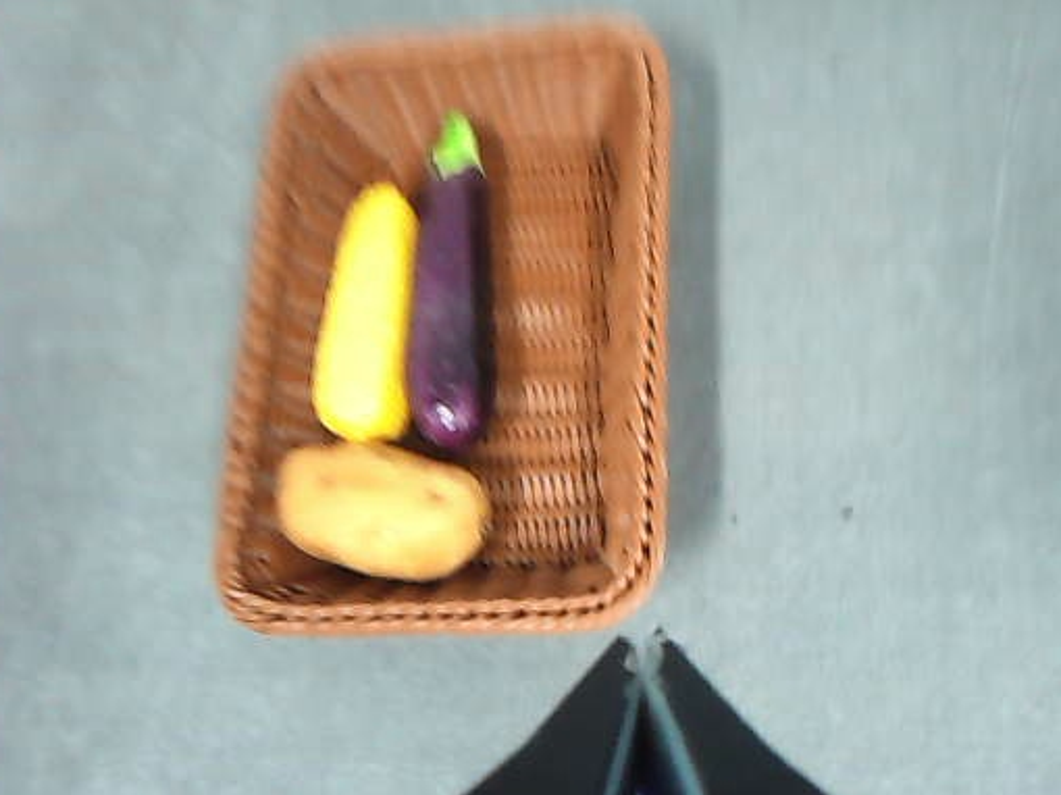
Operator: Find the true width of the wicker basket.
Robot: 18.7 cm.
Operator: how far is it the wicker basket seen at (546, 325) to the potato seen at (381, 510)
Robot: 13.3 cm.
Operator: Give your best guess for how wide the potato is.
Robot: 5.7 cm.
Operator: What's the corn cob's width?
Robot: 4.2 cm.
